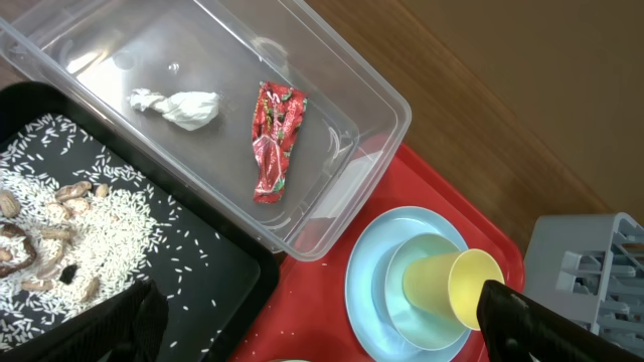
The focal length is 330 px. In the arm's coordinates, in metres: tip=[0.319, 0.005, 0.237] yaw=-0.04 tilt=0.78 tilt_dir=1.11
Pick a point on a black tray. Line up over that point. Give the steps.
Black tray: at (237, 280)
Going straight down, the gripper lands at: (226, 271)
Gap right in the image: about 0.012 m
Gap up in the image: about -0.008 m
Image right, in the arm's axes = (cos(yaw), sin(yaw)) = (cos(-0.04), sin(-0.04)) = (0.999, -0.040)
Image up, in the arm's axes = (-sin(yaw), cos(yaw)) = (0.040, 0.999)
Move = gap right * image right + gap up * image up = 0.012 * (0.999, -0.040) + (-0.008) * (0.040, 0.999) = (0.012, -0.008) m
Target = tip + move = (0.319, 0.005) + (0.012, -0.008) = (0.331, -0.003) m
Length of the move = sqrt(0.012^2 + (-0.008)^2) = 0.014 m
Lined up already (within 0.02 m)? 0.014 < 0.02, so yes
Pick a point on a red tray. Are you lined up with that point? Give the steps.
Red tray: at (300, 331)
Going straight down, the gripper lands at: (226, 271)
Gap right in the image: about 0.077 m
Gap up in the image: about -0.059 m
Image right, in the arm's axes = (cos(yaw), sin(yaw)) = (cos(-0.04), sin(-0.04)) = (0.999, -0.040)
Image up, in the arm's axes = (-sin(yaw), cos(yaw)) = (0.040, 0.999)
Move = gap right * image right + gap up * image up = 0.077 * (0.999, -0.040) + (-0.059) * (0.040, 0.999) = (0.075, -0.062) m
Target = tip + move = (0.319, 0.005) + (0.075, -0.062) = (0.394, -0.057) m
Length of the move = sqrt(0.075^2 + (-0.062)^2) = 0.097 m
Lined up (within 0.02 m)? 0.097 >= 0.02, so no
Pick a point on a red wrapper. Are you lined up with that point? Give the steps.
Red wrapper: at (280, 109)
Going straight down, the gripper lands at: (226, 271)
Gap right in the image: about 0.043 m
Gap up in the image: about 0.173 m
Image right, in the arm's axes = (cos(yaw), sin(yaw)) = (cos(-0.04), sin(-0.04)) = (0.999, -0.040)
Image up, in the arm's axes = (-sin(yaw), cos(yaw)) = (0.040, 0.999)
Move = gap right * image right + gap up * image up = 0.043 * (0.999, -0.040) + 0.173 * (0.040, 0.999) = (0.050, 0.171) m
Target = tip + move = (0.319, 0.005) + (0.050, 0.171) = (0.369, 0.176) m
Length of the move = sqrt(0.050^2 + 0.171^2) = 0.178 m
Lined up (within 0.02 m)? 0.178 >= 0.02, so no
